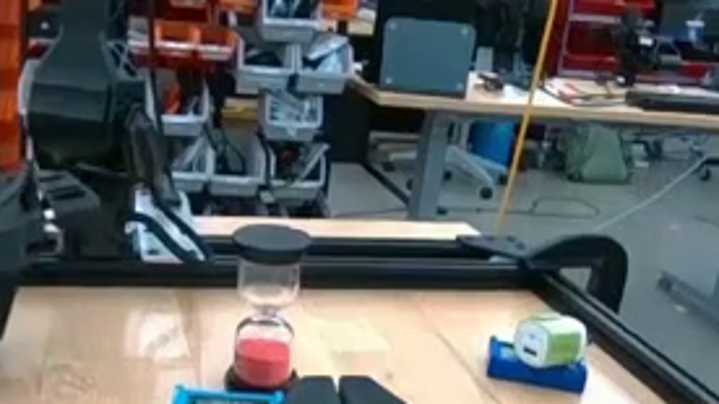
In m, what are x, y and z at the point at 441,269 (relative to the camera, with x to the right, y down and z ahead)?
(0.066, 0.057, 0.713)

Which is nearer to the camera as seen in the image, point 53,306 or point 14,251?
point 14,251

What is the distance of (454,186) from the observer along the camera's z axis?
3.687 meters

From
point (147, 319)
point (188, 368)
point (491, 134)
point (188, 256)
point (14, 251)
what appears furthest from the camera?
point (491, 134)

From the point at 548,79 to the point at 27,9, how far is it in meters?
1.499

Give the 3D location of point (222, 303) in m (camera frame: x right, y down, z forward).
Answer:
(-0.105, 0.078, 0.632)

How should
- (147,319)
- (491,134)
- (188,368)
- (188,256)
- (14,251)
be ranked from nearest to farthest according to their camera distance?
1. (14,251)
2. (188,368)
3. (147,319)
4. (188,256)
5. (491,134)

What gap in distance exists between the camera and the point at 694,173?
4237mm

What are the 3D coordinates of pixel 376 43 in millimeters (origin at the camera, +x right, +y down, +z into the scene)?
(34, -397, 2189)

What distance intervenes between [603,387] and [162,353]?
0.293m

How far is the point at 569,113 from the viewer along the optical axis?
89.52 inches

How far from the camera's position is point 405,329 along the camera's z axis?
2.053 ft

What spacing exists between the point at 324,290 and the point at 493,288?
148 millimetres

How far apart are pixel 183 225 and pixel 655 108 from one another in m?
2.062

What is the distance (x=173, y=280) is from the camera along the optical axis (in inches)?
25.48

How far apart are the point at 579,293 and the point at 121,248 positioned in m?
0.368

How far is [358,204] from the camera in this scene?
129.47 inches

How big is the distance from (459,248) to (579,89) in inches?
74.10

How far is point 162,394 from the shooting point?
0.488 metres

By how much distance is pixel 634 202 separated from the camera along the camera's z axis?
149.37 inches

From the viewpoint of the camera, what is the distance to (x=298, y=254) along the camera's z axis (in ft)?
1.621

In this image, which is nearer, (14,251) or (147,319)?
(14,251)

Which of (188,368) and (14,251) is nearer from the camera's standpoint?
(14,251)
